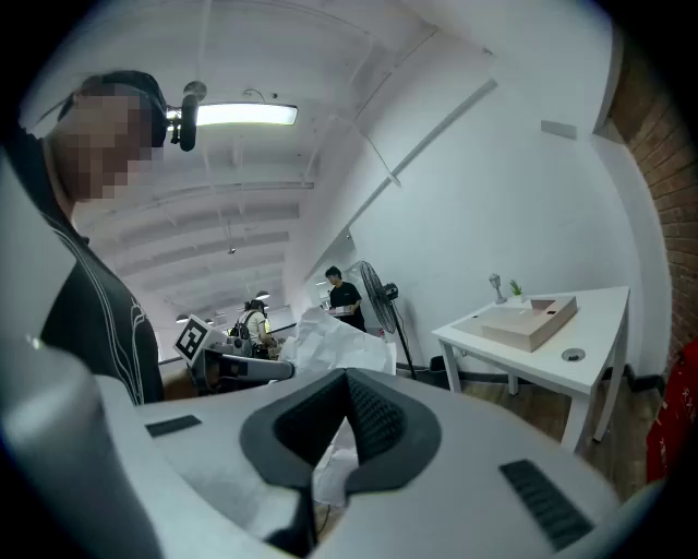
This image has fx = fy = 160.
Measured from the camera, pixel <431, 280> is 141 cm away.
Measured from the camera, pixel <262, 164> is 216 cm away.
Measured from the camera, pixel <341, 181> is 212 cm away.
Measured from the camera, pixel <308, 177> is 267 cm away.
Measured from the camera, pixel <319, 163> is 253 cm away.
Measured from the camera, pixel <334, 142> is 204 cm away.
